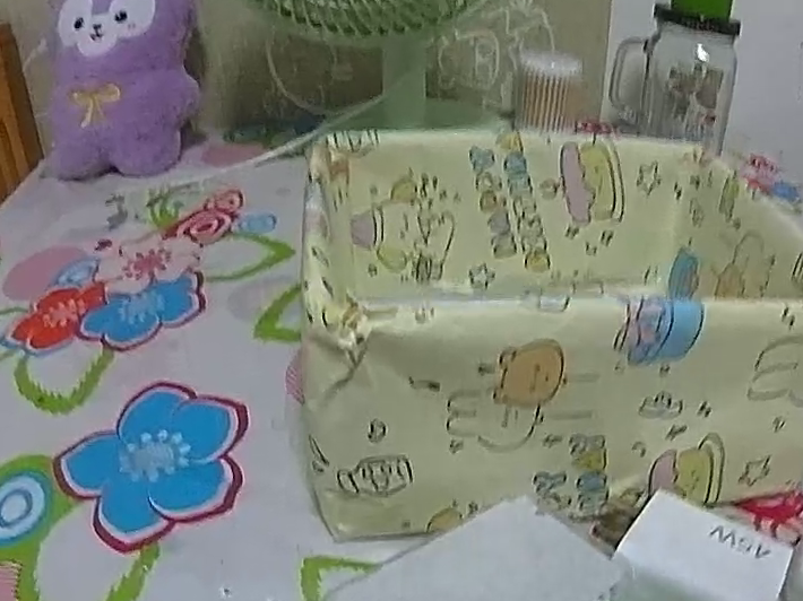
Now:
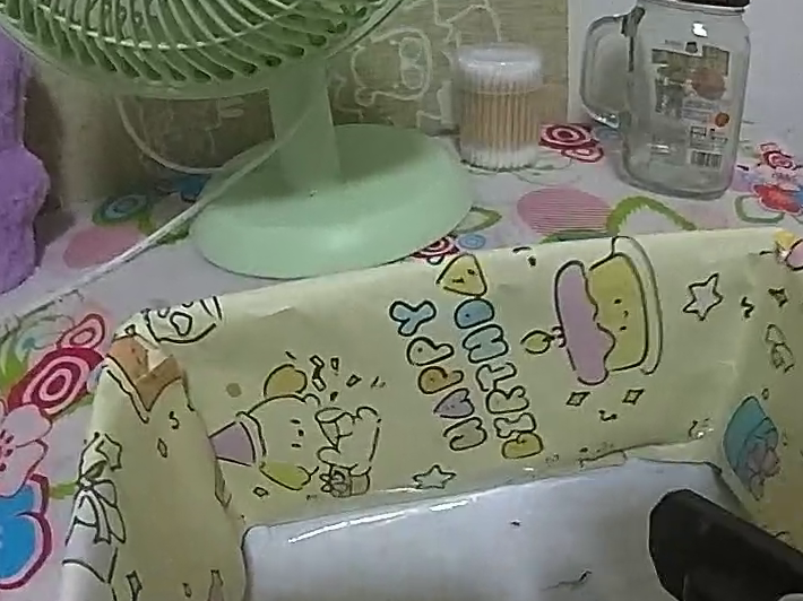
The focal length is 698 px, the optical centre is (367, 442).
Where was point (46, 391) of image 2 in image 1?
[196, 230]
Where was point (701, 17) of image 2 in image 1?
[702, 43]
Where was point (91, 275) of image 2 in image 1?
[226, 169]
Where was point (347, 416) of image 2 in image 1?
[436, 218]
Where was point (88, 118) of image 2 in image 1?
[230, 63]
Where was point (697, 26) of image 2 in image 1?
[699, 50]
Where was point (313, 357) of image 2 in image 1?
[423, 174]
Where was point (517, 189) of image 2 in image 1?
hidden
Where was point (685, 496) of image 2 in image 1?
moved
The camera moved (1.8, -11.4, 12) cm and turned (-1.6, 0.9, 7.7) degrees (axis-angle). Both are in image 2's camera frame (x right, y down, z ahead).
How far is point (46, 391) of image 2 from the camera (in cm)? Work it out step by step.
In image 1: (196, 230)
Lens distortion: too large to triangulate
Depth by eye ~ 32.2 cm
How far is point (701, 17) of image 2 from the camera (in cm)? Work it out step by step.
In image 1: (702, 43)
Lens distortion: too large to triangulate
Depth by eye ~ 30.7 cm
